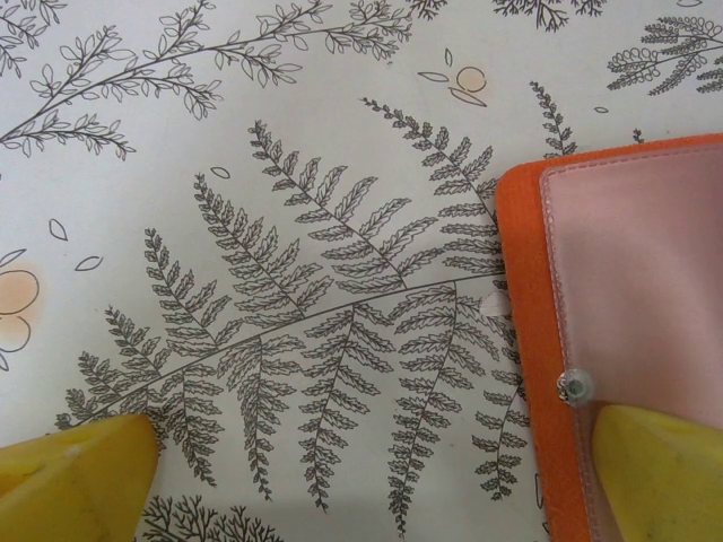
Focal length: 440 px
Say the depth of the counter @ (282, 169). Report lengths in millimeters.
approximately 110 millimeters
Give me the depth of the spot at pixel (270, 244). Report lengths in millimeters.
approximately 107 millimeters
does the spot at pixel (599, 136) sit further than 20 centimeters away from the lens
no
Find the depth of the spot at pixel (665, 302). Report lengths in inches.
approximately 3.8 inches
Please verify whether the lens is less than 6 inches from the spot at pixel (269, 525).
yes
